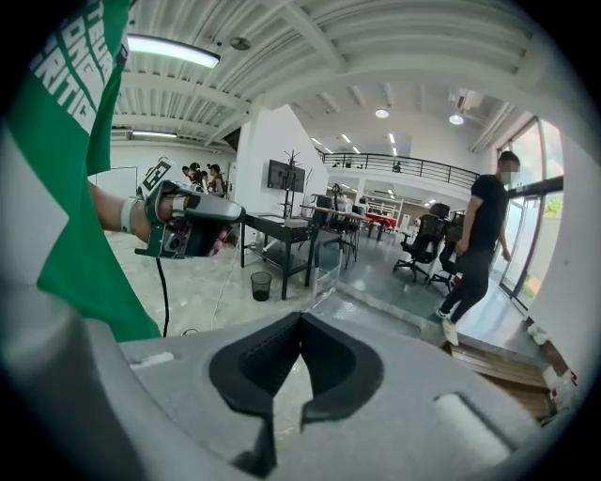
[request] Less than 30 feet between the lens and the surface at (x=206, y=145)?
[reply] Yes
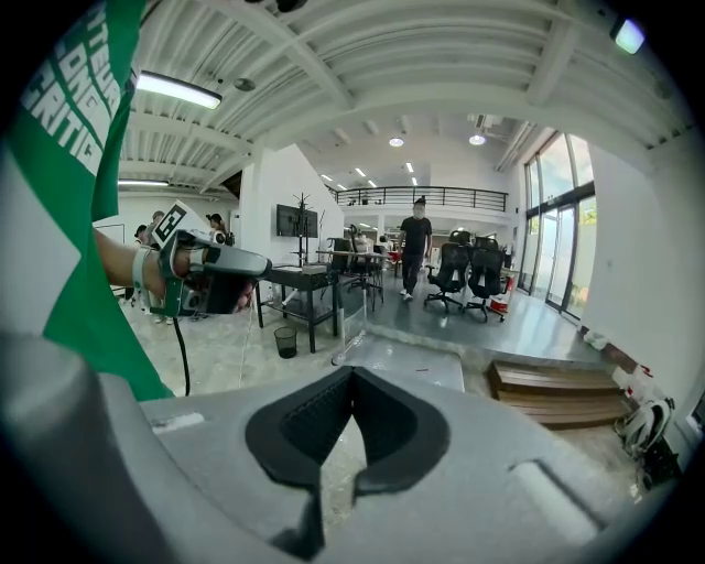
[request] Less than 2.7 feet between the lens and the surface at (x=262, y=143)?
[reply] No
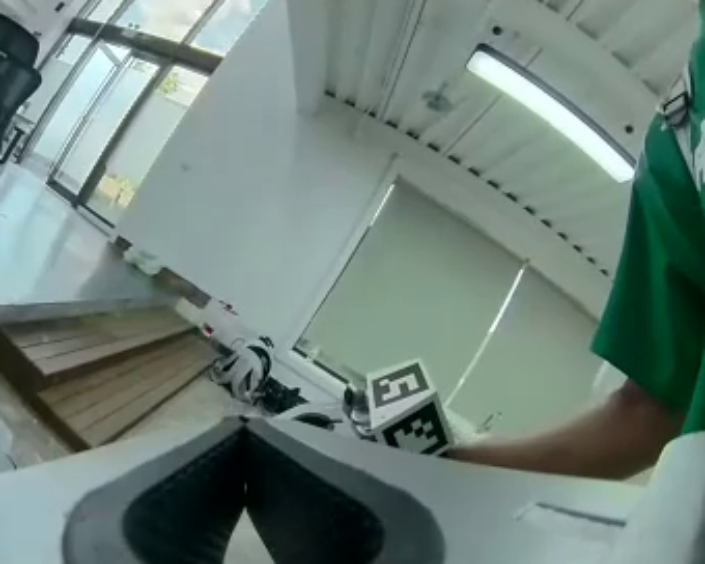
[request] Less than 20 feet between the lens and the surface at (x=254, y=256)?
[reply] Yes
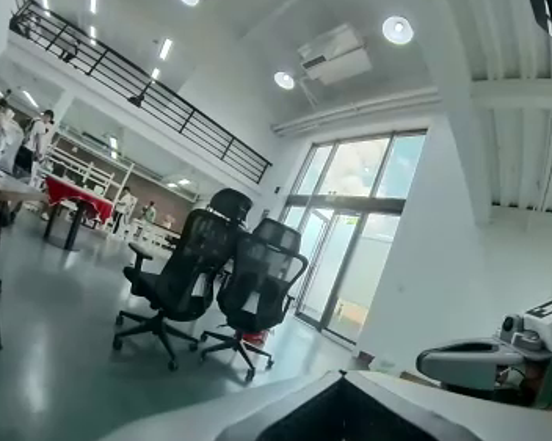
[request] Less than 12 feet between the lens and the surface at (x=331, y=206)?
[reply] No
